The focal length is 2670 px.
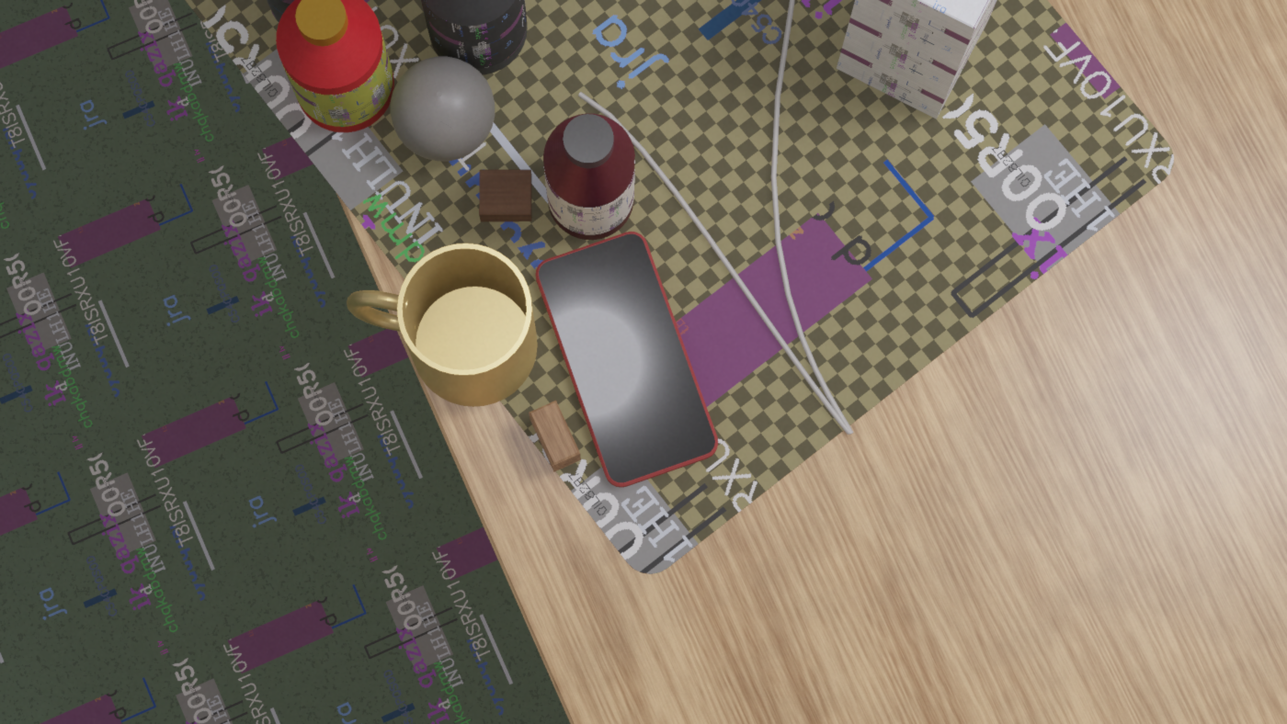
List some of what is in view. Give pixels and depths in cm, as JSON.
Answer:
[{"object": "block", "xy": [554, 435], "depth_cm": 166.6}, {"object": "bottle", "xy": [589, 175], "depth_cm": 160.4}]

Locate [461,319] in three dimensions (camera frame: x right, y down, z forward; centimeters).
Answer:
(-11.6, -2.7, 170.6)

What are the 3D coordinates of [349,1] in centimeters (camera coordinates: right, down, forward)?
(-18.0, -22.1, 163.1)

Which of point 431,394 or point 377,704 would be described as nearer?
point 431,394

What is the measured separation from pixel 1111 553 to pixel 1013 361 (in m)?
0.14

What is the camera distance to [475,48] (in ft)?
5.52

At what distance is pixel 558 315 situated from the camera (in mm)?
1703

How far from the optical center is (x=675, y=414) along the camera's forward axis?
169.1cm

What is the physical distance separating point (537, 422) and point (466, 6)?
26.1 centimetres

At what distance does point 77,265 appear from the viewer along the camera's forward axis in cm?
238.9

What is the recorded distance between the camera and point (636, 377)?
169.6cm

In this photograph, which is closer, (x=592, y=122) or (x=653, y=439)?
(x=592, y=122)

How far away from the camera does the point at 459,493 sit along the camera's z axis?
2.35 meters

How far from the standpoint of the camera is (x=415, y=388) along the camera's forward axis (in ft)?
7.78

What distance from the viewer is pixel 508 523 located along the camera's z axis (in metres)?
1.69

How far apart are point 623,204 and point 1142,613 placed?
1.364 feet

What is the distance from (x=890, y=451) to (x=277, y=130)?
2.977ft

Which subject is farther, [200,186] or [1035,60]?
[200,186]
